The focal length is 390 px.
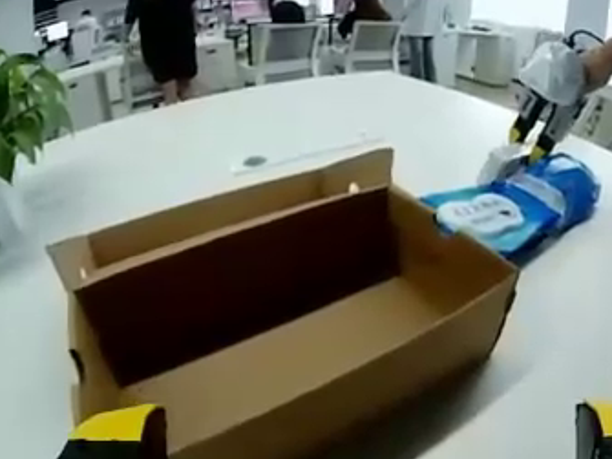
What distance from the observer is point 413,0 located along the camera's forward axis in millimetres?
3257

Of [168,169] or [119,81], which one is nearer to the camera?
[168,169]

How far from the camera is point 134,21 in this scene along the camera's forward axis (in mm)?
2319

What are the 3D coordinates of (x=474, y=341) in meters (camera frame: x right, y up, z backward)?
(0.114, -0.078, -0.241)

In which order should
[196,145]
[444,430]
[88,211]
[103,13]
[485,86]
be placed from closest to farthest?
1. [444,430]
2. [88,211]
3. [196,145]
4. [485,86]
5. [103,13]

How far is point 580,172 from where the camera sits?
1.402ft

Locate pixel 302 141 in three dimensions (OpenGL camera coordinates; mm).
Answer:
(-9, 162, -704)

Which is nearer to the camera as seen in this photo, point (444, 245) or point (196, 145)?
point (444, 245)

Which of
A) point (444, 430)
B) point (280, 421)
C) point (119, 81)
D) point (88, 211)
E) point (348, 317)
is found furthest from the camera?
point (119, 81)

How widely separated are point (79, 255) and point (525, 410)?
407 mm

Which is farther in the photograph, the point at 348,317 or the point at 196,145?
the point at 196,145

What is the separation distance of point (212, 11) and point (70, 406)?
5.423 meters

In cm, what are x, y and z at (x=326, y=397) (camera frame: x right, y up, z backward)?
(0.8, -8.5, -18.4)

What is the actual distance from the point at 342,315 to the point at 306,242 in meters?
0.072

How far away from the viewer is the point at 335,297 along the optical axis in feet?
1.155

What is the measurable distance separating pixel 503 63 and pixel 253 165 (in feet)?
16.227

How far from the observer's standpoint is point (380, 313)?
0.330 metres

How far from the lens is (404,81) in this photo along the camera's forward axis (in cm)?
114.9

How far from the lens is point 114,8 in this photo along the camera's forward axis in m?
5.262

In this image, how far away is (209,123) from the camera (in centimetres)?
86.1

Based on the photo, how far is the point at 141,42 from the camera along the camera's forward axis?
2.427 meters

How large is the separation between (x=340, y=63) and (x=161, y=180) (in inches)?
116.72

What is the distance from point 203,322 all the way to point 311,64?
8.888 ft
